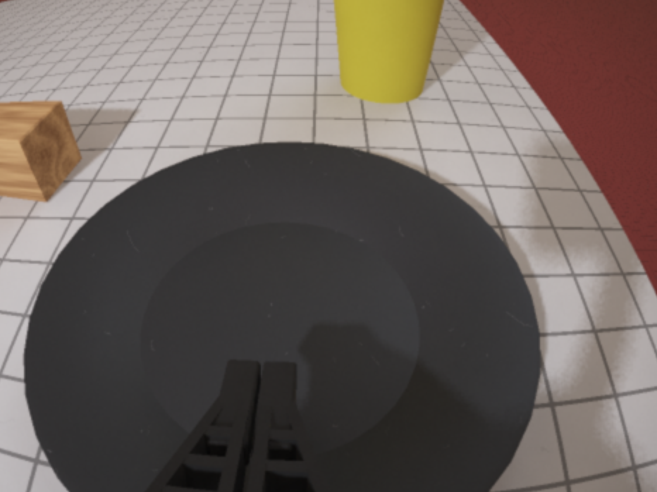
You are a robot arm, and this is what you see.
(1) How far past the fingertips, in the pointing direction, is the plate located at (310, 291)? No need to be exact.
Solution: 0.05 m
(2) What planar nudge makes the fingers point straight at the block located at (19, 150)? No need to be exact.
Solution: 0.11 m left; 0.04 m up
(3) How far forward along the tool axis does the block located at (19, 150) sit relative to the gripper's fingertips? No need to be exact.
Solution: 0.08 m
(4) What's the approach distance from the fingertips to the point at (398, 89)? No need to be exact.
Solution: 0.16 m
